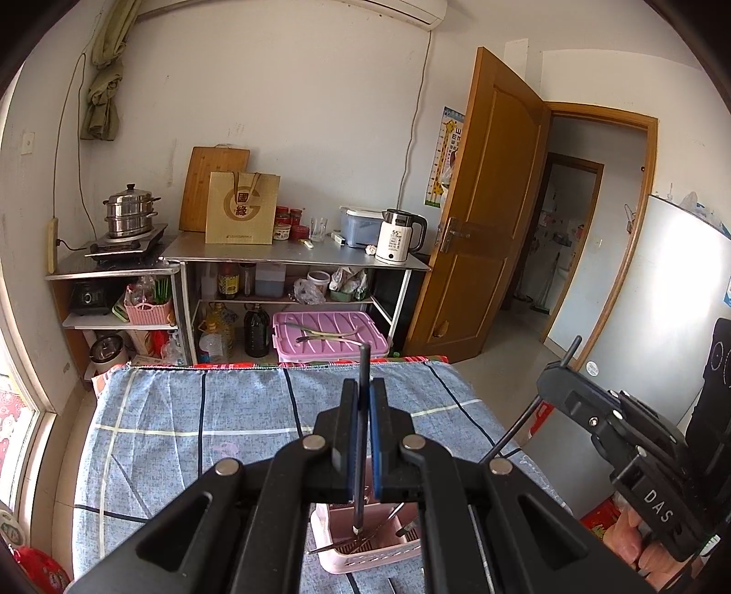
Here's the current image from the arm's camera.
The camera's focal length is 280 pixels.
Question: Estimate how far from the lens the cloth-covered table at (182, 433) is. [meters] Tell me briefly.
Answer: Estimated at 0.35 metres.

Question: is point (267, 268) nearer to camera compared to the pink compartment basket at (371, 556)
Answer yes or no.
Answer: No.

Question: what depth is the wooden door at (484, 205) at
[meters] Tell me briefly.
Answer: 1.30 metres.

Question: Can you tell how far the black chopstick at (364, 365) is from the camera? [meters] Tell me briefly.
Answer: The depth is 0.13 metres.

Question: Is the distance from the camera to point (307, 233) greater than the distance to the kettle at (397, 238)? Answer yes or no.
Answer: Yes.

